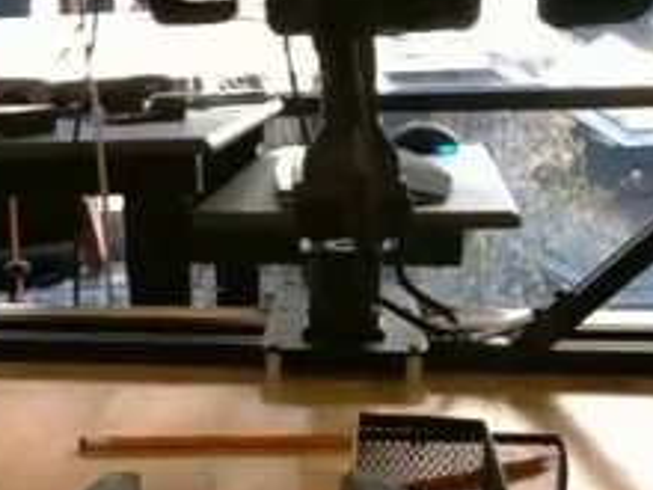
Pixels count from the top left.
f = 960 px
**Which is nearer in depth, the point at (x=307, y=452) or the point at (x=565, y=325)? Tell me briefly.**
The point at (x=307, y=452) is the nearer one.

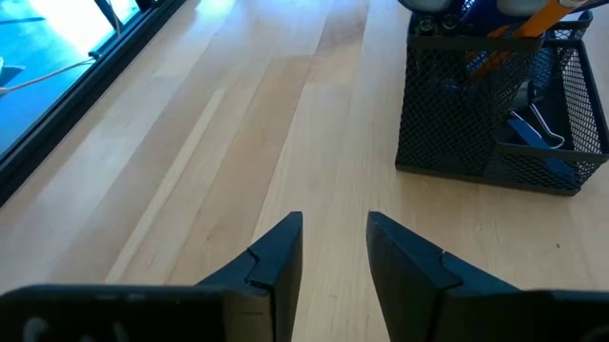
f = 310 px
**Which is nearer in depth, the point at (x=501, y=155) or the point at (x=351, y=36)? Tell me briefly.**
The point at (x=501, y=155) is the nearer one.

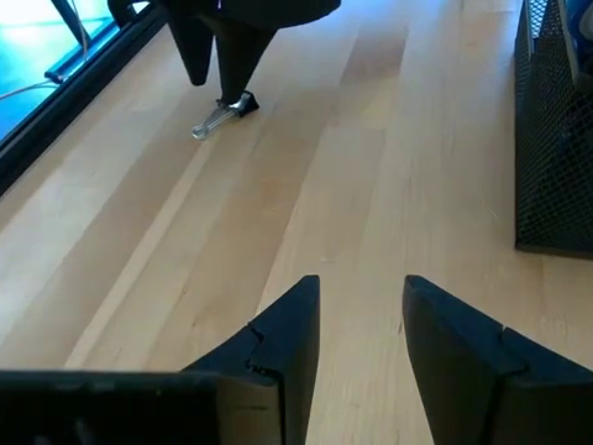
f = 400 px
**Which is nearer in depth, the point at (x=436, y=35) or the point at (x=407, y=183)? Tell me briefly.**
The point at (x=407, y=183) is the nearer one.

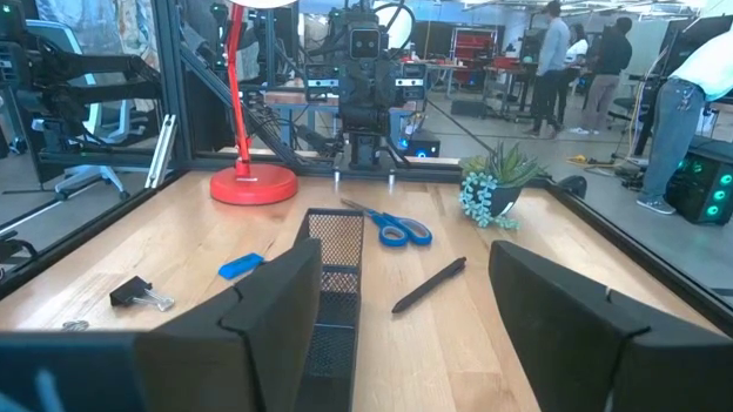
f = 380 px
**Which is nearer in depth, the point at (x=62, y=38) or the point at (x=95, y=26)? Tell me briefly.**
The point at (x=62, y=38) is the nearer one.

